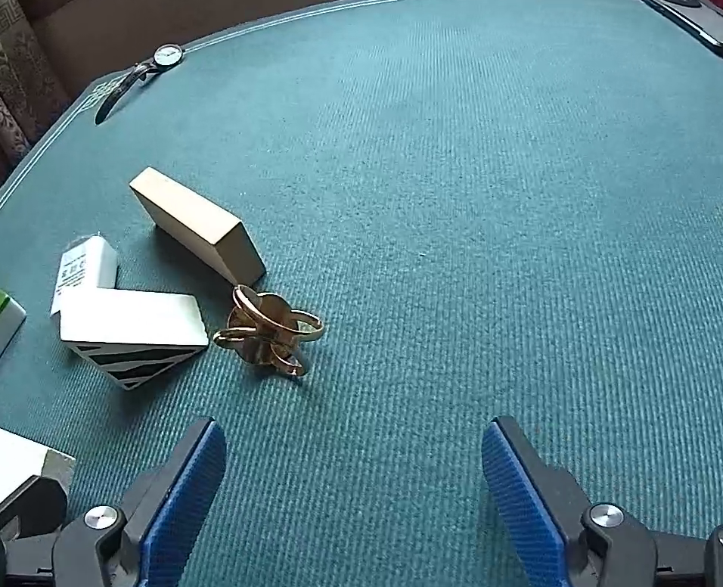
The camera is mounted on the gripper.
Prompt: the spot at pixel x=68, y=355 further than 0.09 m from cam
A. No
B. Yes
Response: B.

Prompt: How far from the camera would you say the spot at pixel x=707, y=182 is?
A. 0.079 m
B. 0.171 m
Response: B.

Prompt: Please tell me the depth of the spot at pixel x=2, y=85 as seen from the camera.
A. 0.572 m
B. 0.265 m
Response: A.

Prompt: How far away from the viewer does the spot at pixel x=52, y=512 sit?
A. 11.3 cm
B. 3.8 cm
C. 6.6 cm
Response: A.

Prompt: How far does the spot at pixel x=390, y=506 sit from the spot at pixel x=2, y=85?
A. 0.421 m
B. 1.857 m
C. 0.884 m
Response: C.

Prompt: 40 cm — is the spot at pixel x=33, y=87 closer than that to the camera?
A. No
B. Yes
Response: A.

